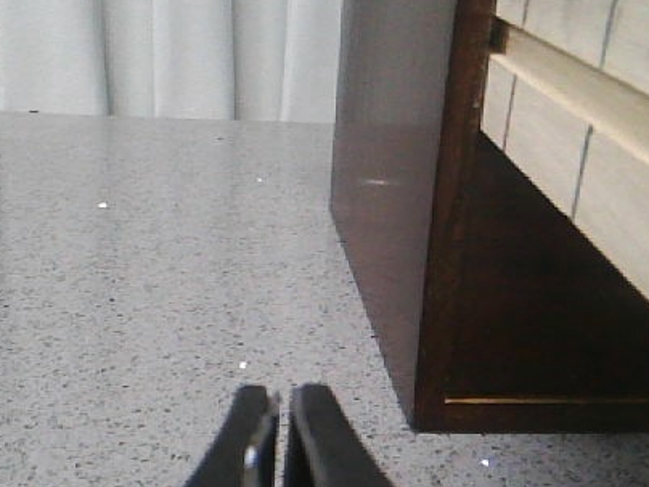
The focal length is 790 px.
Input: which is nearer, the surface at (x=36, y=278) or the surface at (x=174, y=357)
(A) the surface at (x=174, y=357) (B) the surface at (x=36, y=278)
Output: A
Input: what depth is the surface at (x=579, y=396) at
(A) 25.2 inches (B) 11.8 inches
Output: B
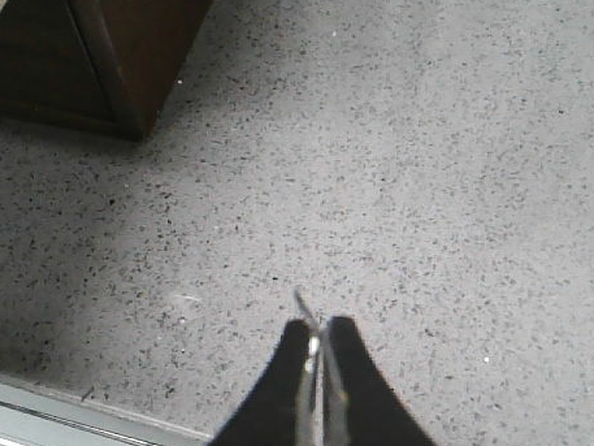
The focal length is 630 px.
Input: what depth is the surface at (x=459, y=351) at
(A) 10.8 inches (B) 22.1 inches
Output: A
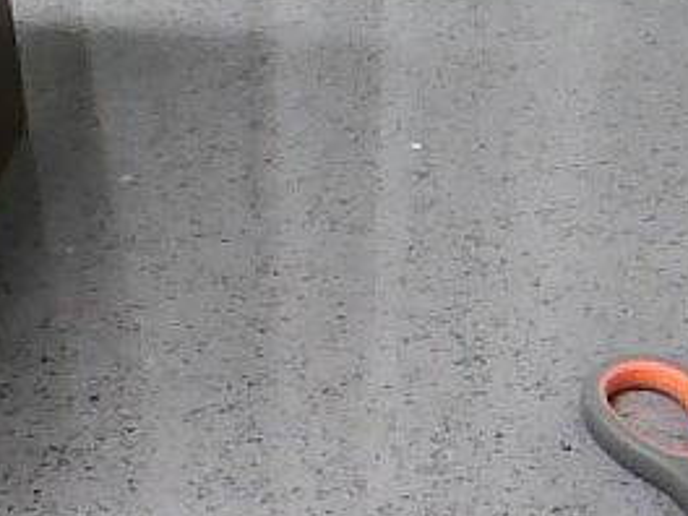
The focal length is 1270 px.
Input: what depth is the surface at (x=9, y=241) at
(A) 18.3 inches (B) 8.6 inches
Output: A
